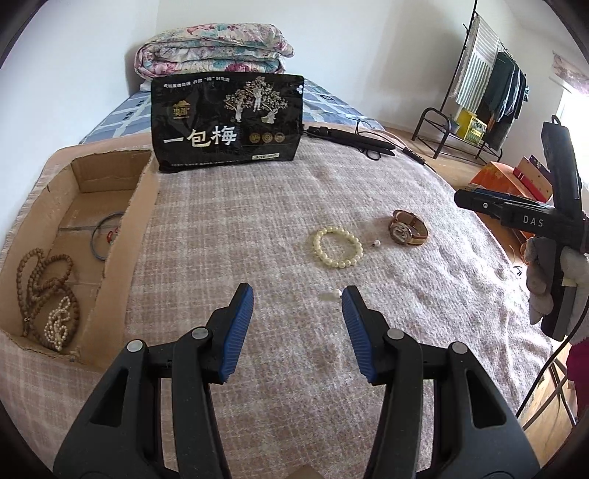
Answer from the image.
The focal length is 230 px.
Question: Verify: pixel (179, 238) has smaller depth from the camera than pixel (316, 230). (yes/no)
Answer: yes

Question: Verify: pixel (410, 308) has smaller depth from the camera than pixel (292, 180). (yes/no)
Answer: yes

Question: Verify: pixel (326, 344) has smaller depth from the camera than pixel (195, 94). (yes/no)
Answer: yes

